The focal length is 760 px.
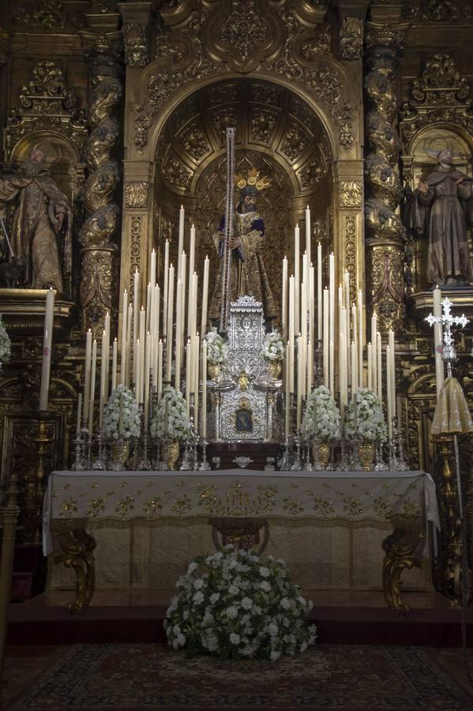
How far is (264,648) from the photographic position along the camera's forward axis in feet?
16.2

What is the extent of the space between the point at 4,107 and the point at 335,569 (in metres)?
7.34

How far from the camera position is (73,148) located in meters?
10.1

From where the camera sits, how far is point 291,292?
7727 mm

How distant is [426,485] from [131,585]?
2736 mm

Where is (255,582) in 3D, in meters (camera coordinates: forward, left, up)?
(5.13, -0.13, -1.52)

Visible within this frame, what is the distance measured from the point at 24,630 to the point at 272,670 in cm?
185

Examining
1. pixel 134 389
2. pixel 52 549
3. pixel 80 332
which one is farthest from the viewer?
pixel 80 332

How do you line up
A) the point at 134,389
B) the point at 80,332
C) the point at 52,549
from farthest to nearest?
the point at 80,332 > the point at 134,389 > the point at 52,549

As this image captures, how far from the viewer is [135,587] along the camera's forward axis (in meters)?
6.79

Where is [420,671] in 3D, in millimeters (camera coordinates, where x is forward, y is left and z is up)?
(4672, -1124, -1928)

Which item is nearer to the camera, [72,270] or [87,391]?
[87,391]

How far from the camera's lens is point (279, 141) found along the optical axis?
1076 centimetres

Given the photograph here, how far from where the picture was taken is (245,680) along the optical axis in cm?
448

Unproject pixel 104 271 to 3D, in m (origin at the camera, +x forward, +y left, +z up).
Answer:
(9.31, 1.61, 1.02)

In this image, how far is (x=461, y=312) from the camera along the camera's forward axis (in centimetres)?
884

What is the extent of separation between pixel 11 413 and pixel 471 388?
5468 millimetres

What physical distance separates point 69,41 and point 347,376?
6129 millimetres

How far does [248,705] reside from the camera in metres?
4.01

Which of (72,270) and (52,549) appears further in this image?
(72,270)

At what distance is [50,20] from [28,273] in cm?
378

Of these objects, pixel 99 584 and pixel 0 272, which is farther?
pixel 0 272

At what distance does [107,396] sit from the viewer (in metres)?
9.09
